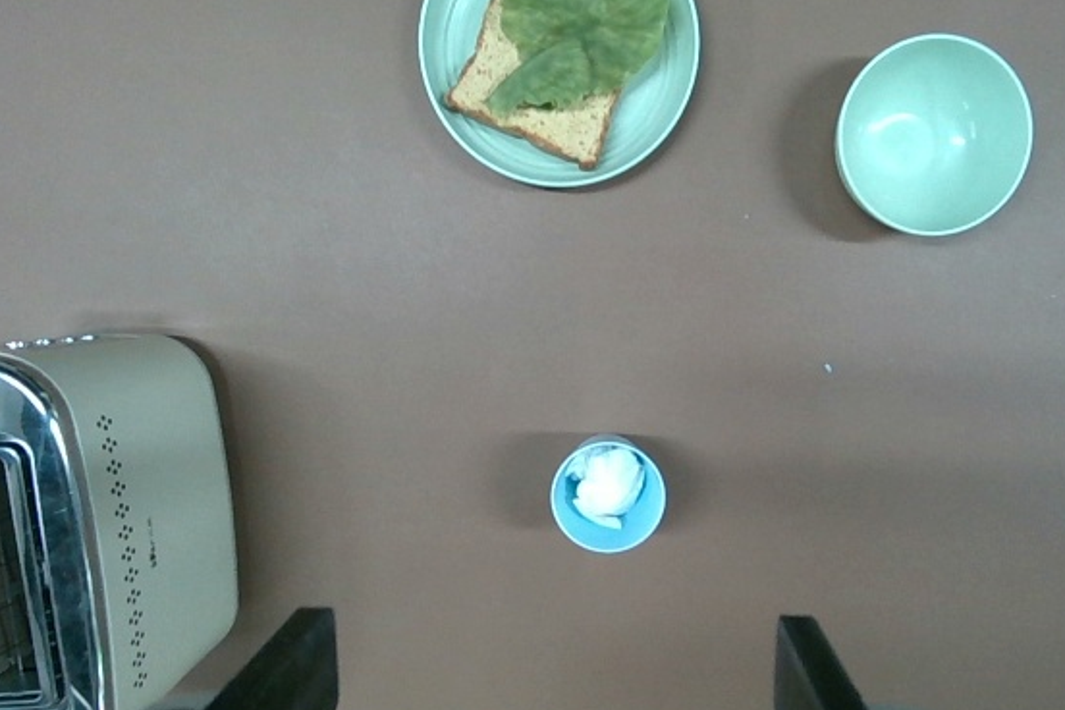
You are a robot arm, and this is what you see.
Which one is less deep in the scene, the green bowl or the silver toaster?
=> The silver toaster is closest.
Hey, how wide's the green bowl in mm? No need to be exact.
=> I'd say 132 mm.
how far between the lettuce leaf at pixel x=575, y=22 and the green plate at pixel x=450, y=8
In mm, please. No need to be exact.
=> About 96 mm, straight-line.
Distance from the green bowl at pixel x=934, y=134 to the silver toaster at pixel x=97, y=529 in mm? No need to be exact.
=> Around 606 mm.
